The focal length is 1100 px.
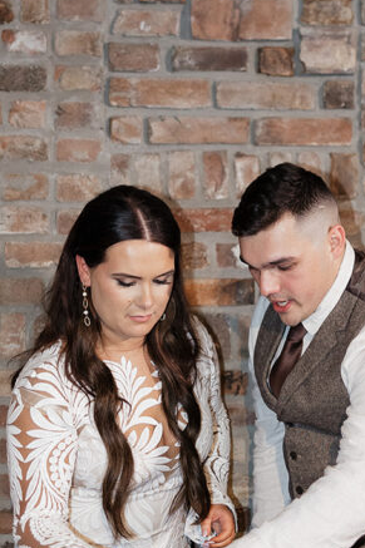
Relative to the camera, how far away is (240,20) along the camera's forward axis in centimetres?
278

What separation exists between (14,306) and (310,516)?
122 cm

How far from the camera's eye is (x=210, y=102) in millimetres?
2782

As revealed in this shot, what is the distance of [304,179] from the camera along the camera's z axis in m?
2.15

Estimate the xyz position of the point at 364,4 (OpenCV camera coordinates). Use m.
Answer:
(0.46, -0.68, 2.77)

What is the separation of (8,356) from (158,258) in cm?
73

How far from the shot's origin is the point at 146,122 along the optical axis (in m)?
2.78

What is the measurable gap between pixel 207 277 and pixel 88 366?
627 millimetres

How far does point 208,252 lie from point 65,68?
583 millimetres

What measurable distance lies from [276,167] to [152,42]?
0.75 meters

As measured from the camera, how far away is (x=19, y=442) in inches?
84.2

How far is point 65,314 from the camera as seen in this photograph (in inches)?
92.8

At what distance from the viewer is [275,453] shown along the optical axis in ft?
7.97

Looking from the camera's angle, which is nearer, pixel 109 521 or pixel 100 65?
pixel 109 521

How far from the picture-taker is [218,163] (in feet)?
9.13

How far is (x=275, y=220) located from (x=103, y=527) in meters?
0.73

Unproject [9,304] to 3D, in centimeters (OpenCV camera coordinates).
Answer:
(-44, 8, 281)

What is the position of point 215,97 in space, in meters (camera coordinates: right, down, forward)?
(0.08, -0.45, 2.78)

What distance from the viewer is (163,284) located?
229 centimetres

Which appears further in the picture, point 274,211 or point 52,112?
point 52,112

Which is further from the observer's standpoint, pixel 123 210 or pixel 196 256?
pixel 196 256
